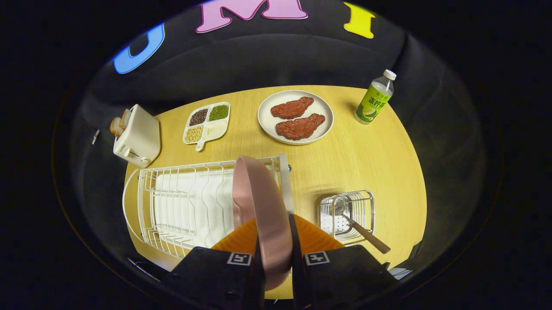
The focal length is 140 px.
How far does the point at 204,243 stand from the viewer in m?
0.241

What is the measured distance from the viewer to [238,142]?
34.6 cm

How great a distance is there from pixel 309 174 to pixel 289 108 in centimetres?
21.1

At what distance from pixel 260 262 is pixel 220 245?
34mm

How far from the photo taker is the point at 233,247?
0.077 metres

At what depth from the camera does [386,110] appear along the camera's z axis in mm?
363

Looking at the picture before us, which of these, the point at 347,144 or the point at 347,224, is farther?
the point at 347,144

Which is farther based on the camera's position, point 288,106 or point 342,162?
point 288,106

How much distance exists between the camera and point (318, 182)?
29.2 cm

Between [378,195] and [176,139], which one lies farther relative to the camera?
[176,139]

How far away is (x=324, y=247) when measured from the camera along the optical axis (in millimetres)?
75

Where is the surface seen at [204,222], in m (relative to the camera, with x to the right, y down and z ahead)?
(-0.171, 0.163, 0.261)

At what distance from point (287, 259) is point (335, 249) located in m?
0.033

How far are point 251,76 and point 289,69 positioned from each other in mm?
149

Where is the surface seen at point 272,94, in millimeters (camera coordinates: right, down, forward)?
(-21, -224, 375)

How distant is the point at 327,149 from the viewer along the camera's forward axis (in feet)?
1.059

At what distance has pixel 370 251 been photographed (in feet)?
0.682

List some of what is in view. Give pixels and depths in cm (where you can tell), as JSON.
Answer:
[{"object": "spoon", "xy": [358, 226]}, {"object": "dish rack", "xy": [172, 203], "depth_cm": 27.8}, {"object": "counter", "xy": [366, 163], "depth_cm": 30.1}]
